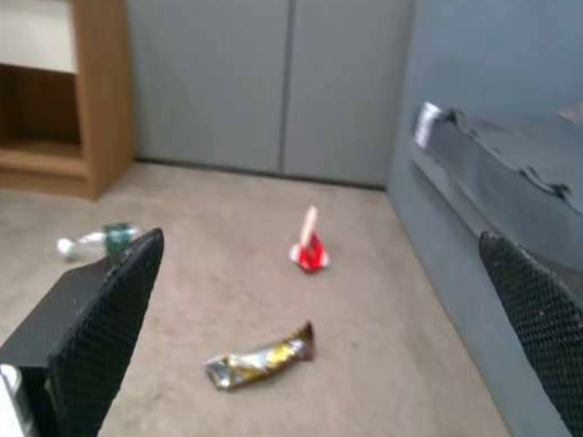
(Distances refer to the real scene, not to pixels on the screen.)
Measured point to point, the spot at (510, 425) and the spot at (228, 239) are 68.5 cm apart.
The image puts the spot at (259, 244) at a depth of 96.9 cm.
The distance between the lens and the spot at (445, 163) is 81.3 cm.
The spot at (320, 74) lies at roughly 126.4 cm from the camera.
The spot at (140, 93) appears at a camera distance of 128.9 cm.
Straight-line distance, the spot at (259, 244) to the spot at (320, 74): 54.9 cm.
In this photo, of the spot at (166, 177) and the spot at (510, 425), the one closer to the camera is the spot at (510, 425).
